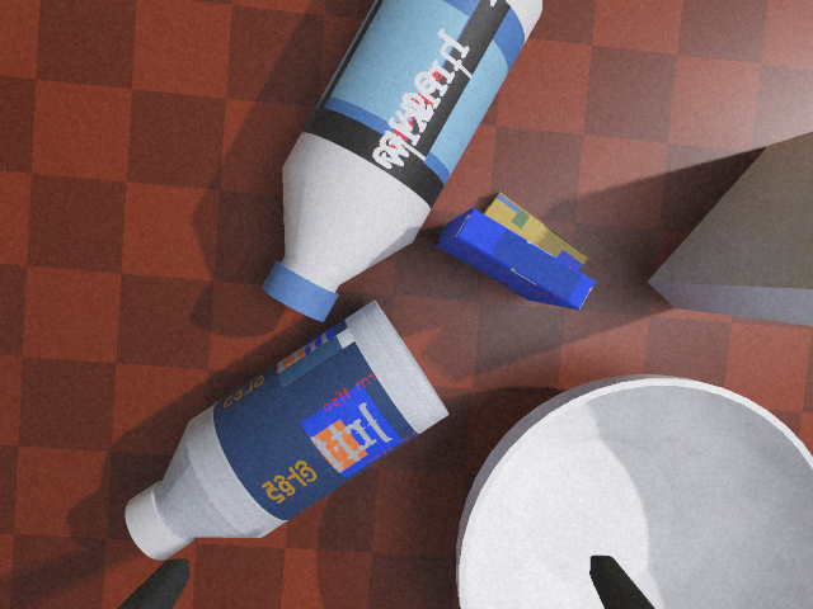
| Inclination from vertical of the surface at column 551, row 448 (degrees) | 59 |
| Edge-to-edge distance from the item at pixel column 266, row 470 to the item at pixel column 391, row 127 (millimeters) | 4 |
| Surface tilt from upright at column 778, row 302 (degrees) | 0 |
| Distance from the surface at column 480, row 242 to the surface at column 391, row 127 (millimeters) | 55 |
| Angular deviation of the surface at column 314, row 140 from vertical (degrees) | 45 |
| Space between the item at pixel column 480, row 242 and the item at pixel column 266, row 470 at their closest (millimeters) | 39 |
